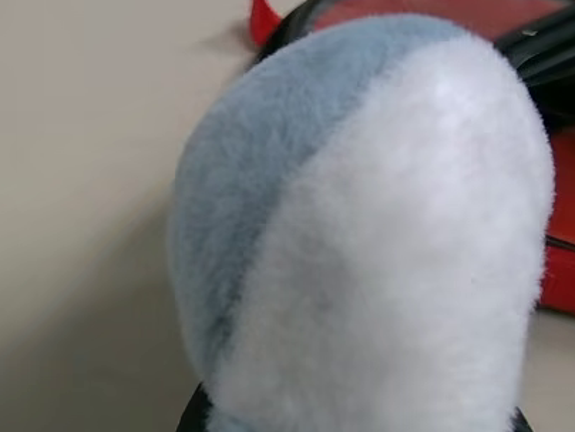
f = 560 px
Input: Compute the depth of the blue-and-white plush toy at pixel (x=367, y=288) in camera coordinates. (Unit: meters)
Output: The blue-and-white plush toy at pixel (x=367, y=288) sits about 0.058 meters away.
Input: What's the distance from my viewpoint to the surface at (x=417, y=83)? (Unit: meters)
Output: It's about 0.062 meters away.
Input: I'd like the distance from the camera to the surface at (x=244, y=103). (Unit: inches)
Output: Looks like 2.7 inches.
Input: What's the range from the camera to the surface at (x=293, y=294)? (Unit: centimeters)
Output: Somewhere near 6.1 centimeters.
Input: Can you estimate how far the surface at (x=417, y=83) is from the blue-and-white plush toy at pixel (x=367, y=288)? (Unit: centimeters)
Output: It's about 2.3 centimeters.
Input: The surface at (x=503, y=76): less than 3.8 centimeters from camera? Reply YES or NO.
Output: NO
